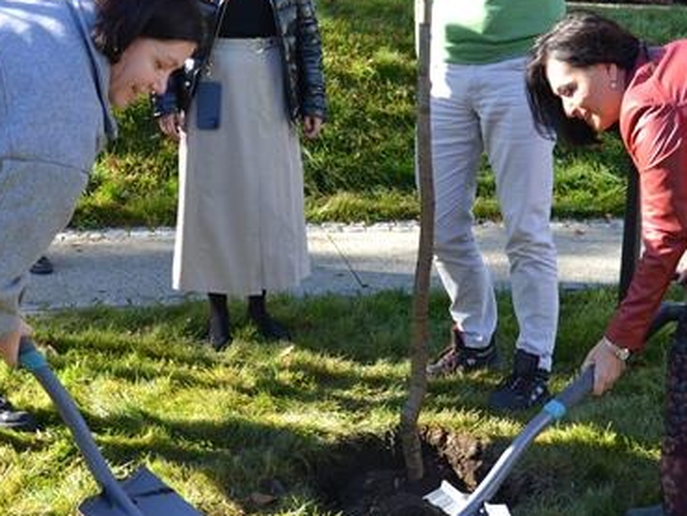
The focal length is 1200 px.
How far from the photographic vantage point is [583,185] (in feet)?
23.4

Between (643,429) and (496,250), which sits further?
(496,250)

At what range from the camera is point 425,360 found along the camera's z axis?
349 centimetres

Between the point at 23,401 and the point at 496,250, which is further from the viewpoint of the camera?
the point at 496,250

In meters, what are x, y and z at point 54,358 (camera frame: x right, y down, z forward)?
(-1.05, 0.36, 4.44)

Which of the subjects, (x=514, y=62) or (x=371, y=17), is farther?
(x=371, y=17)

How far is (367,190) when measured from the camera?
697 centimetres

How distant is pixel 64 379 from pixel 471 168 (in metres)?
1.60

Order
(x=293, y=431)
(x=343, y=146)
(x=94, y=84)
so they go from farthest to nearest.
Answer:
(x=343, y=146) > (x=293, y=431) > (x=94, y=84)

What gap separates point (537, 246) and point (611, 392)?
0.61 metres

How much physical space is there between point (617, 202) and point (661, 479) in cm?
388

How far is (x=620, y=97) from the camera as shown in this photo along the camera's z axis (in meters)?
2.95

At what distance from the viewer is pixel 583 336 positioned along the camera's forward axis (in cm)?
470

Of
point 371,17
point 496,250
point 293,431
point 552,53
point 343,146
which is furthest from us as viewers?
point 371,17

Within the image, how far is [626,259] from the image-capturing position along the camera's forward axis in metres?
4.59

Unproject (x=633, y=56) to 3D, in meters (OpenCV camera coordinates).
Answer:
(0.73, -0.51, 2.97)

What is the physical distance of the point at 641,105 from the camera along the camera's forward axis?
2854 millimetres

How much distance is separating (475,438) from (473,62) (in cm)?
124

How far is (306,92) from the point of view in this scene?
14.6 ft

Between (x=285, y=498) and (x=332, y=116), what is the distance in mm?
4271

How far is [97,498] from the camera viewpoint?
306 centimetres

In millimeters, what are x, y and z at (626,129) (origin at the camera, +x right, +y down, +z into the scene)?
(691, -313, 2891)

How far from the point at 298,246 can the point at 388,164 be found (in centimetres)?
270
